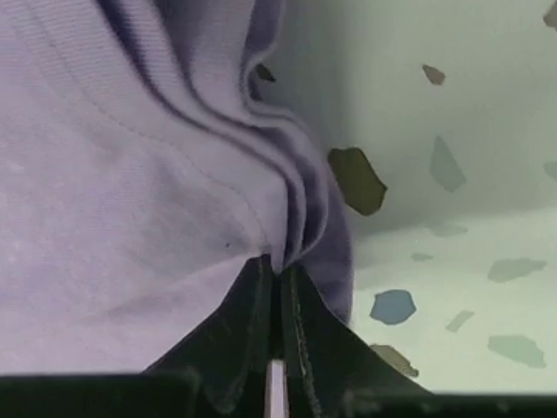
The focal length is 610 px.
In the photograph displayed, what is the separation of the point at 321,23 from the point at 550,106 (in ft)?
0.155

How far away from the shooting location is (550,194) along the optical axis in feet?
0.430

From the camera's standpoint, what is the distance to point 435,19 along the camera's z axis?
11.0 cm

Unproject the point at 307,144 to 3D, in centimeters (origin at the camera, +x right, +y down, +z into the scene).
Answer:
(0.6, -1.3, 12.2)

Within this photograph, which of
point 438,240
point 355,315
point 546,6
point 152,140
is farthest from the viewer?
point 355,315

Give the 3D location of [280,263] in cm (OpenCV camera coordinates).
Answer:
(0.1, 1.2, 13.6)

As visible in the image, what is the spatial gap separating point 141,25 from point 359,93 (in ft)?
0.149

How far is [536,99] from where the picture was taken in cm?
11.7

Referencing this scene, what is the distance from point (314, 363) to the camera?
8.4cm

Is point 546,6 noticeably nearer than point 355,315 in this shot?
Yes

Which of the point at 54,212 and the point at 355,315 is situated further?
the point at 355,315

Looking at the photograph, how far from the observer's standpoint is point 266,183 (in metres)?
0.125

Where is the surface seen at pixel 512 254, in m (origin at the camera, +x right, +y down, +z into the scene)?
(0.056, 0.011, 0.145)

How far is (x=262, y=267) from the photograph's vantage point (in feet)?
0.444

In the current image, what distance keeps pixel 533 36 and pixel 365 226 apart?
59mm

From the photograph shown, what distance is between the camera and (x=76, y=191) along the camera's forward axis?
144 millimetres

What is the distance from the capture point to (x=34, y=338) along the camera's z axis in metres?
0.193

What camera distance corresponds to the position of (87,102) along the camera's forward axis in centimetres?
12.1

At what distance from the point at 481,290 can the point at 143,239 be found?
86 mm

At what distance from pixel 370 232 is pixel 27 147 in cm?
8.3

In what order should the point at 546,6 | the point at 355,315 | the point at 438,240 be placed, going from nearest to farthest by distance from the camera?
the point at 546,6
the point at 438,240
the point at 355,315

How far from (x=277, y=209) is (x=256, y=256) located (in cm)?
1.9
